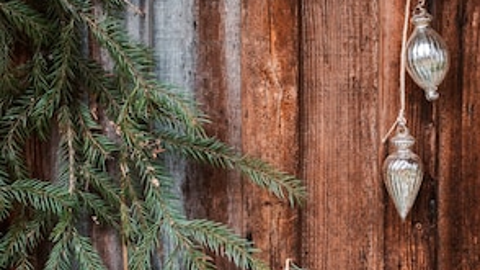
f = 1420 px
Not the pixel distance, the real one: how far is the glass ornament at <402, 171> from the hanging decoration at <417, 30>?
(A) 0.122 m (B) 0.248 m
(A) 0.122 m
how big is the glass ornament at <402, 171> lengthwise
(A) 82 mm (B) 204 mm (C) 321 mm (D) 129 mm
(A) 82 mm
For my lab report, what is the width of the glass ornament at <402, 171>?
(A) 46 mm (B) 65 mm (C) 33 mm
(C) 33 mm
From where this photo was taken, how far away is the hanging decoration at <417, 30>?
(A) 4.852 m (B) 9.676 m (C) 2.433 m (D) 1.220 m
(D) 1.220 m
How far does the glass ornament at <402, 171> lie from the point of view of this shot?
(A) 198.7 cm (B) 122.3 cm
(B) 122.3 cm
